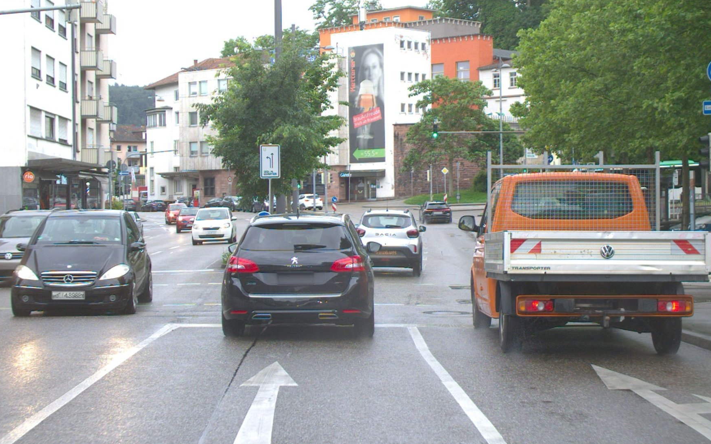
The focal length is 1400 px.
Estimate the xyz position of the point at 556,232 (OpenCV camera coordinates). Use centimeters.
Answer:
(219, 11, 1524)

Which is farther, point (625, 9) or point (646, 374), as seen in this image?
point (625, 9)

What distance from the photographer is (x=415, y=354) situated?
570 inches

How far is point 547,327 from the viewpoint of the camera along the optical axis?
45.2 feet

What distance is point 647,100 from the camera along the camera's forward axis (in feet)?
149

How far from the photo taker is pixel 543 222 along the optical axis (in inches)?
601

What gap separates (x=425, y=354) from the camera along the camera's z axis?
46.9ft

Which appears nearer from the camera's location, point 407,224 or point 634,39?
point 407,224

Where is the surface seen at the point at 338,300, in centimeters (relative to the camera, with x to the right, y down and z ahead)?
(-18, 84, 1505)

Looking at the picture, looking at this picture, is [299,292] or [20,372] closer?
[20,372]

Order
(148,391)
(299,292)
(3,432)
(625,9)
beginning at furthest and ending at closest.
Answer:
(625,9) → (299,292) → (148,391) → (3,432)

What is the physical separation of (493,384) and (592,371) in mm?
1468

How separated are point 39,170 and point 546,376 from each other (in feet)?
186

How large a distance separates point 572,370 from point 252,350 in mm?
3507

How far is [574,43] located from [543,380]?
3927 cm

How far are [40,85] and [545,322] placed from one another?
185 ft

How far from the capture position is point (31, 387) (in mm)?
11626

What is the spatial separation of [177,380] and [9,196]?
56337mm

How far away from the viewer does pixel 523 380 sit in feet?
40.4

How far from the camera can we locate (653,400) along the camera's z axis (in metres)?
11.2

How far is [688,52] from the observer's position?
37901mm

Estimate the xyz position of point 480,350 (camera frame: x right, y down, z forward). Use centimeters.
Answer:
(133, 136, 1492)

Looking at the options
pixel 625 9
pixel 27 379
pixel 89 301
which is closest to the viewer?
pixel 27 379
